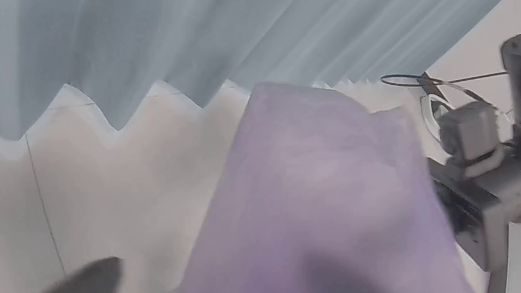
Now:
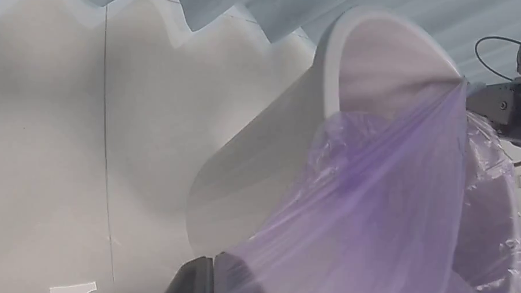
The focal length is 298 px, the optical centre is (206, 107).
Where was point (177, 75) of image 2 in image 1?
[118, 177]
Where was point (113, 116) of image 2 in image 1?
[65, 244]
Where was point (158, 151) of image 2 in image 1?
[123, 263]
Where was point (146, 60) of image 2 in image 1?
[81, 174]
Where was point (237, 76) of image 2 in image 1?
[180, 153]
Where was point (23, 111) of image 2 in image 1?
out of view
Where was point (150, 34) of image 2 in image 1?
[77, 145]
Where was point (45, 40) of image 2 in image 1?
out of view
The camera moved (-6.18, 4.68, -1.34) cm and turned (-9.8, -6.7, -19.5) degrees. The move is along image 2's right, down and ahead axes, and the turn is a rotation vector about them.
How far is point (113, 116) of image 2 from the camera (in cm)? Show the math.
Match in image 1: (65, 244)
Lens distortion: too large to triangulate
Estimated depth ≈ 47.0 cm
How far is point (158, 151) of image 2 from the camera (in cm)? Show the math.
Match in image 1: (123, 263)
Lens distortion: too large to triangulate
Estimated depth ≈ 49.2 cm
